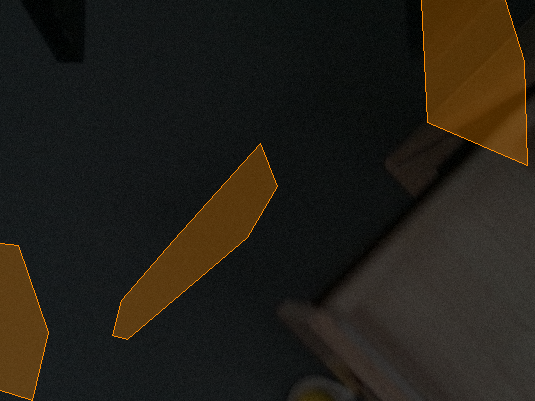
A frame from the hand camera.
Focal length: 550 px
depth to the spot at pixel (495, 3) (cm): 79.4
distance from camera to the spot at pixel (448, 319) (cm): 41.3
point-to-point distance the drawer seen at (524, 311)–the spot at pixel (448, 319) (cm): 6.0
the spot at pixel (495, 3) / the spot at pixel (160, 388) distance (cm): 67.6
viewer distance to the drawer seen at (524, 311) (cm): 42.4
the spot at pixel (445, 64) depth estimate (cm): 76.6
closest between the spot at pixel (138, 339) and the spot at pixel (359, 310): spot at pixel (359, 310)
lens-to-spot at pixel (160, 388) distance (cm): 63.9
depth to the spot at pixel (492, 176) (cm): 44.0
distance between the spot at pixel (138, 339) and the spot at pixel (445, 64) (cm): 53.8
